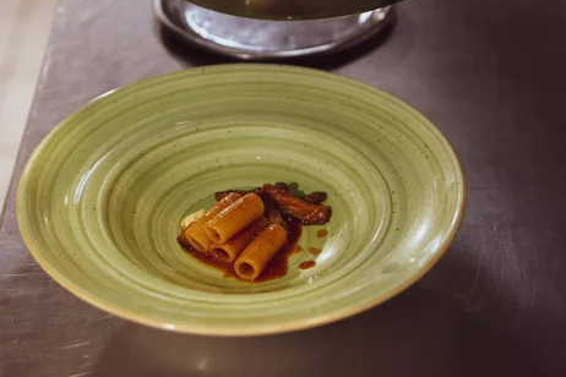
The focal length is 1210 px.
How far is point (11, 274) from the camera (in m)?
0.741
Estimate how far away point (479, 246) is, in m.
0.750
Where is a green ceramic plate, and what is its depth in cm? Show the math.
Location: (227, 146)
Opposite edges: (17, 205), (462, 186)
Size in pixels = √((462 - 17)² + (205 - 186)²) = 445 px
Real size ≈ 27.2 cm
Distance from the camera = focal length · real size / size in pixels = 1210 · 27.2 / 445 = 74.0 cm
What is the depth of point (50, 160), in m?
0.733
